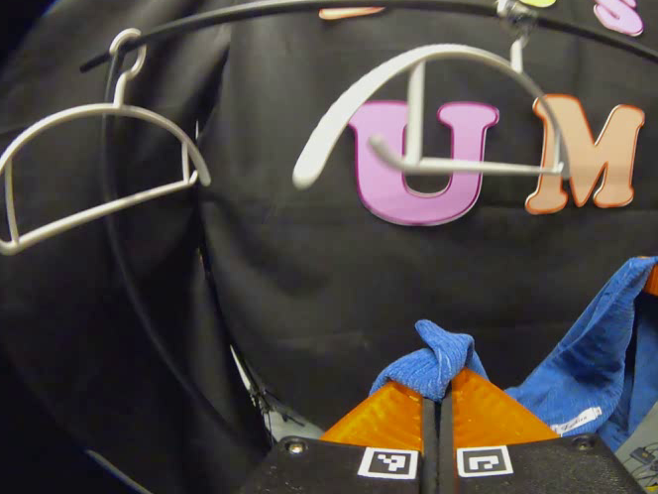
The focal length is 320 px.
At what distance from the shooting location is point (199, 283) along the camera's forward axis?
2.325 feet

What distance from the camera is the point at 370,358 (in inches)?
30.20

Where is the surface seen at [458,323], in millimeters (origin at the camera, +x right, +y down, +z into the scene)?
(297, 216, 694)

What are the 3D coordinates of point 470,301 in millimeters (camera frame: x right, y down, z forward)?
(317, 148, 668)

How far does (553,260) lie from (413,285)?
0.334m

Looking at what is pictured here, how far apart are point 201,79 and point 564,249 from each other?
92.4cm

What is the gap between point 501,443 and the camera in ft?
0.222

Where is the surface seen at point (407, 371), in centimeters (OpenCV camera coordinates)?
(2.9, 5.9, 12.0)

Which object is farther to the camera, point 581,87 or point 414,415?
point 581,87

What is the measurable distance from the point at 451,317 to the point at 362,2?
712 millimetres

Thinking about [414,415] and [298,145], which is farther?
[298,145]

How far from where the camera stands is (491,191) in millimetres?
579

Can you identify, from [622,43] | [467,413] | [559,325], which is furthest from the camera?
[559,325]

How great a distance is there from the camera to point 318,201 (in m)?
0.669

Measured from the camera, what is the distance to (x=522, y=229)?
1.917 feet

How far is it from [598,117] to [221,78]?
0.867 metres

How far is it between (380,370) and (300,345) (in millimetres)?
216

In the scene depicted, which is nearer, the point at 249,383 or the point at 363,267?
the point at 363,267

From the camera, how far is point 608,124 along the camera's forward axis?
44.7 centimetres

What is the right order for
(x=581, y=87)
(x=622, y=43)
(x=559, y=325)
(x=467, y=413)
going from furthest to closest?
1. (x=559, y=325)
2. (x=581, y=87)
3. (x=622, y=43)
4. (x=467, y=413)

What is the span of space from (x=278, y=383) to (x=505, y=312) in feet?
2.187

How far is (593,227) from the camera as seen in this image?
535mm

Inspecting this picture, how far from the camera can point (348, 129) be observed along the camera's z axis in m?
0.614
